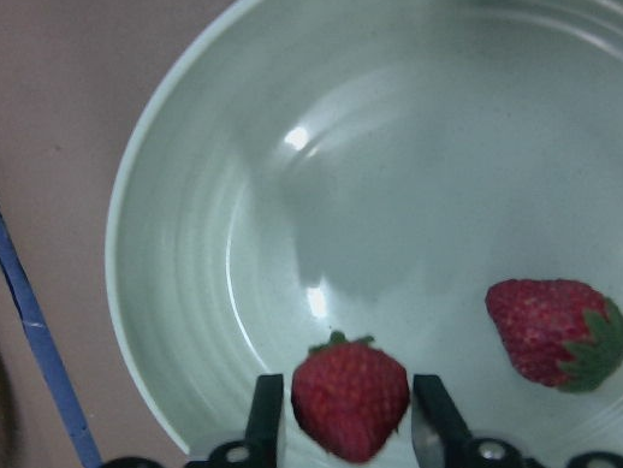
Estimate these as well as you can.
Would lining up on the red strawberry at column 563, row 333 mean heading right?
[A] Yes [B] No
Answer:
A
